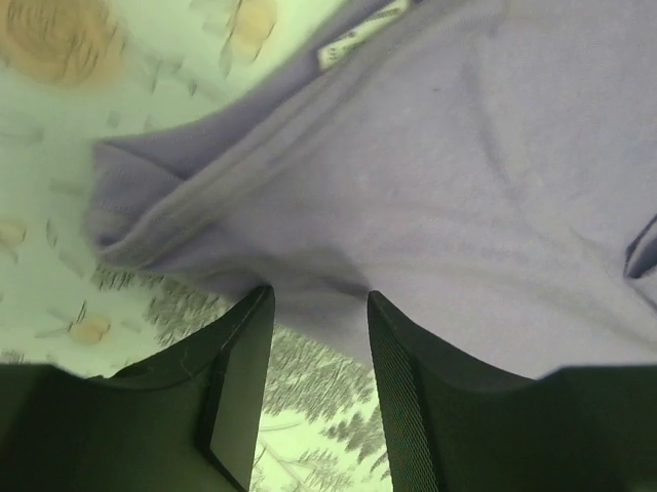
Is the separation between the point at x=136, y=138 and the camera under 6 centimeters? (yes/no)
no
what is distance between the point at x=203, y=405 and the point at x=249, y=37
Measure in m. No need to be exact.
roughly 0.09 meters
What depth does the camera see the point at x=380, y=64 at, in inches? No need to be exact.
roughly 5 inches
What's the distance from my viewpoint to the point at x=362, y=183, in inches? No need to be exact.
roughly 5 inches
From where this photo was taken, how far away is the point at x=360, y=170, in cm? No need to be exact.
roughly 13 centimeters
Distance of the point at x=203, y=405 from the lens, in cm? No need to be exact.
roughly 7 centimeters
